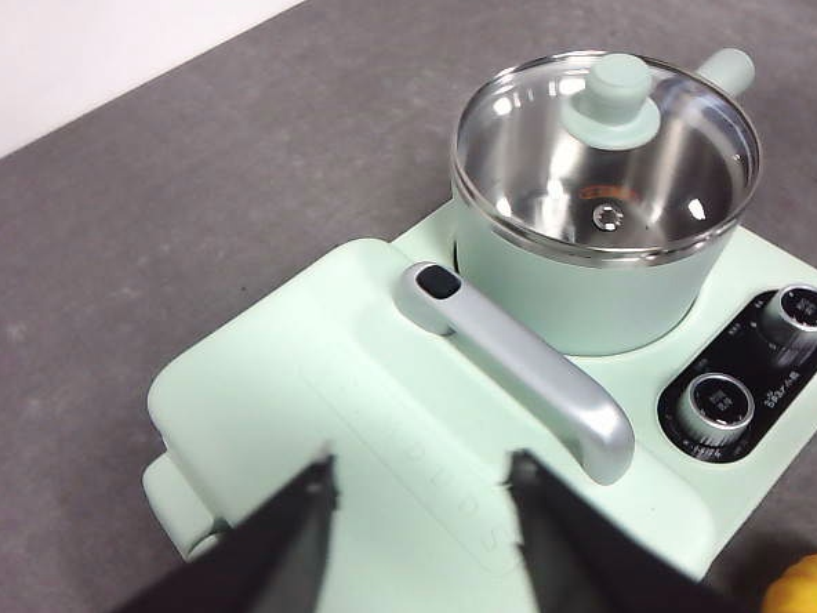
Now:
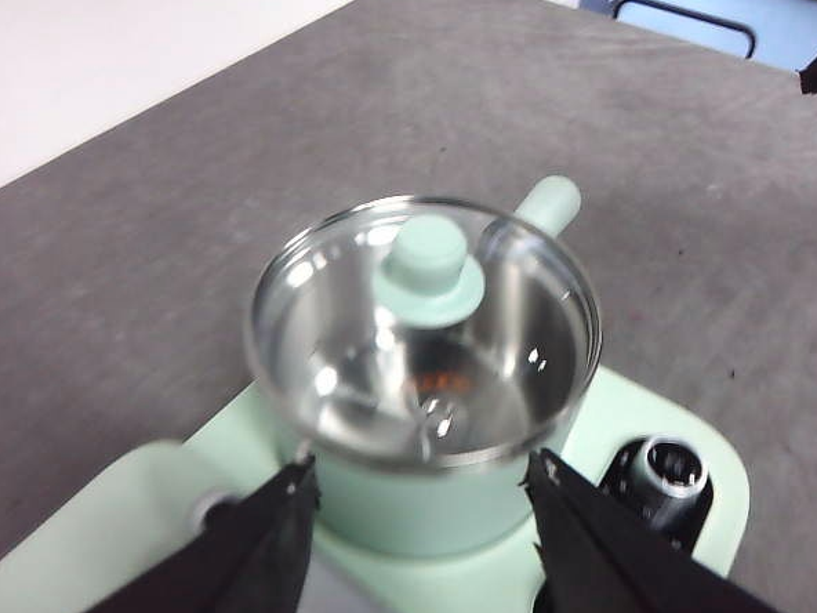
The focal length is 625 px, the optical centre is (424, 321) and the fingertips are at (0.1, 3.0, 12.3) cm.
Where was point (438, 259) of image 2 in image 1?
[625, 88]
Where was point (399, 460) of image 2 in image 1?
[567, 248]
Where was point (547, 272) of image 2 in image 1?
[714, 128]
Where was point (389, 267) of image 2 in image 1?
[578, 100]
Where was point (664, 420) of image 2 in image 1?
[803, 276]
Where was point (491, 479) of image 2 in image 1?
[639, 282]
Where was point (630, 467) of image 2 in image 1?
[762, 310]
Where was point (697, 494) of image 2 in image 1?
out of view
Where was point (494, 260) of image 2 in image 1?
[667, 113]
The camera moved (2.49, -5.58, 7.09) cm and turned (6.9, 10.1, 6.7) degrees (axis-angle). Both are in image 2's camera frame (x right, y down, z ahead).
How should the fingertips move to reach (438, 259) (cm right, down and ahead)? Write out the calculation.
Match in image 1: (625, 88)
Lens distortion: small
Corrected for the turn = (625, 88) rotated by (-6.9, -10.1, -6.7) degrees = (482, 163)
Disparity in y = 163 - 259 = -96 px
Pixels from centre = 163 - 321 = -158 px
Depth = (focal length * move down - pixels from centre * move ahead) / disparity = (625 * (-5.58) - (-158) * 7.09) / (-96) = (-3487.5 - (-1120.22)) / (-96) = -2367.28 / (-96) = 24.7 cm
Right of the camera = (x - centre x) * depth / focal length = (438 - 424) * 24.7 / 625 = 0.6 cm
Down from the camera = (y - centre y) * depth / focal length = (259 - 321) * 24.7 / 625 = -2.5 cm
Offset = (right, down, depth) - fingertips = (0.6, -2.5, 24.7) - (0.1, 3.0, 12.3) = (0.5, -5.5, 12.4) cm
Would closing now pinch that exact spot? no
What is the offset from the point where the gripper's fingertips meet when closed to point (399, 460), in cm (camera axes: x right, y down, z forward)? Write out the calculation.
Match in image 1: (567, 248)
Lens distortion: small
Corrected for the turn = (567, 248) rotated by (-6.9, -10.1, -6.7) degrees = (449, 315)
Disparity in y = 315 - 460 = -145 px
Pixels from centre = 315 - 321 = -6 px
Depth = (focal length * move down - pixels from centre * move ahead) / disparity = (625 * (-5.58) - (-6) * 7.09) / (-145) = (-3487.5 - (-42.54)) / (-145) = -3444.96 / (-145) = 23.8 cm
Right of the camera = (x - centre x) * depth / focal length = (399 - 424) * 23.8 / 625 = -1.0 cm
Down from the camera = (y - centre y) * depth / focal length = (460 - 321) * 23.8 / 625 = 5.3 cm
Offset = (right, down, depth) - fingertips = (-1.0, 5.3, 23.8) - (0.1, 3.0, 12.3) = (-1.1, 2.3, 11.5) cm
Would closing now pinch that exact spot? no
